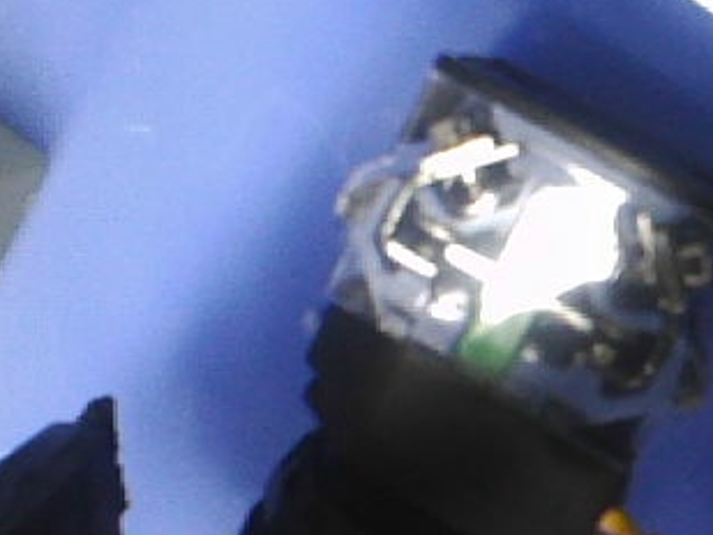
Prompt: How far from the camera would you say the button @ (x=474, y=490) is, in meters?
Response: 0.10 m.

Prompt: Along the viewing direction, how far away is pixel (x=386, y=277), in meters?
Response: 0.10 m.

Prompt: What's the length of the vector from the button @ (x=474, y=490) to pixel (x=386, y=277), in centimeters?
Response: 2 cm.

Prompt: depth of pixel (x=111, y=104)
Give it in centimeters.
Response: 14 cm.

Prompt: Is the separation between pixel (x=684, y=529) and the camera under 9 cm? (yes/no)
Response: No.

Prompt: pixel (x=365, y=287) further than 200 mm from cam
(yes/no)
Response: No.

